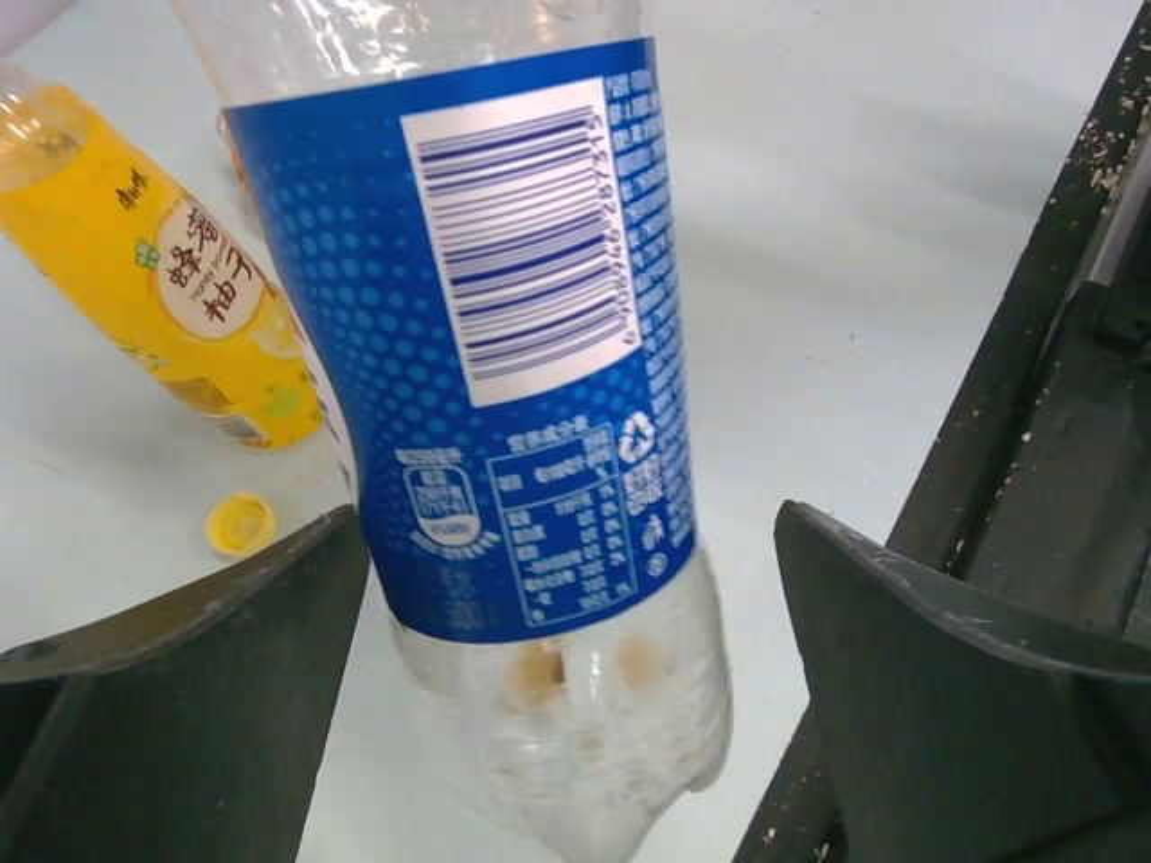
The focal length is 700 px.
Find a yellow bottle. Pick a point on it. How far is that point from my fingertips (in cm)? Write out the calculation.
Where the fingertips would meet: pixel (573, 520), depth ≈ 14.9 cm
Yellow bottle: pixel (130, 247), depth ≈ 24.1 cm
Ahead = object depth - fingertip depth = 24.1 - 14.9 = 9.2 cm
Right of the fingertips ≈ -15.5 cm
Down from the fingertips ≈ -8.4 cm
Straight-line distance = √(ahead² + right² + down²) = √(9.2² + (-15.5)² + (-8.4)²) = 19.9 cm
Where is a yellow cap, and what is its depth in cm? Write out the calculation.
Pixel: (241, 522)
Opposite edges: (205, 524), (276, 524)
Span in pixels = 276 - 205 = 71 px
Physical span ≈ 3.4 cm
Depth = focal length × physical span / span in pixels = 700 × 3.4 / 71 = 33.5 cm
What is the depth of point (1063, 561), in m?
0.29
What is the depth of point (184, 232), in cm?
25.8
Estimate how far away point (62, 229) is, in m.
0.23
